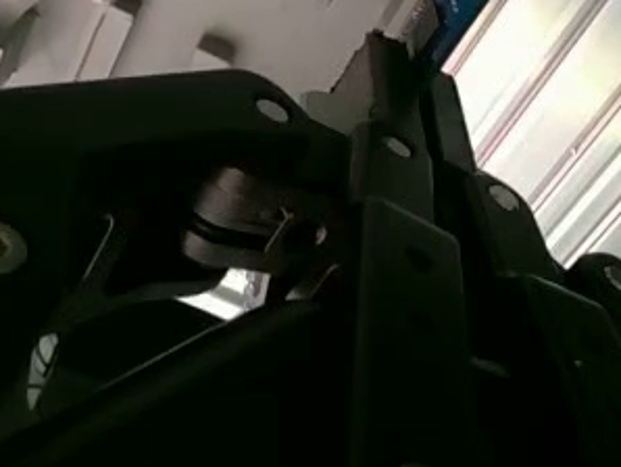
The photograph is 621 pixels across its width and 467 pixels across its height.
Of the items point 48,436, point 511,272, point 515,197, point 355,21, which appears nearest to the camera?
point 48,436

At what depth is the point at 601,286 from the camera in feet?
0.401

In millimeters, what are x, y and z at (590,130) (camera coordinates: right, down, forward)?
(137, -50, 396)

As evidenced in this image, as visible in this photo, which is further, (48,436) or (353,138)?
(353,138)

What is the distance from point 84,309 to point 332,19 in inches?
11.51

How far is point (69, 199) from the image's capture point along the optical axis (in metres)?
0.086

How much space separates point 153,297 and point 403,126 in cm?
4.8

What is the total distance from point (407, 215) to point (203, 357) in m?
0.035

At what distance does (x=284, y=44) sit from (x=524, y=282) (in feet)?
0.945

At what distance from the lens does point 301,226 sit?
114 millimetres

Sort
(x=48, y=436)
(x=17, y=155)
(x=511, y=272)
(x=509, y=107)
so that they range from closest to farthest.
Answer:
(x=48, y=436)
(x=17, y=155)
(x=511, y=272)
(x=509, y=107)

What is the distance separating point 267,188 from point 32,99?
3.2 cm

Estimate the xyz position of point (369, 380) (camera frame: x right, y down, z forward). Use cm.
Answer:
(0.6, 1.3, 7.8)

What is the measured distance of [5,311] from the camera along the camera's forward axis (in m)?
0.073

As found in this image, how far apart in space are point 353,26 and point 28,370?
31.1 centimetres

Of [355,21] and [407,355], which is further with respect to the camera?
[355,21]

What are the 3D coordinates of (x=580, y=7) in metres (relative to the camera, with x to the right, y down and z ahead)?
(0.121, -0.102, 0.359)

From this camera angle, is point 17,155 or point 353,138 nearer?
point 17,155

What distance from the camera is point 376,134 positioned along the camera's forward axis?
0.401ft

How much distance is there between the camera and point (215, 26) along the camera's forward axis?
0.370m

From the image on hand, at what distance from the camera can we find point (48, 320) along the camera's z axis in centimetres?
7.8

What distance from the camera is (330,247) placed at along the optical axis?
0.105 meters

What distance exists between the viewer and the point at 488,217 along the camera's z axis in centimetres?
12.2
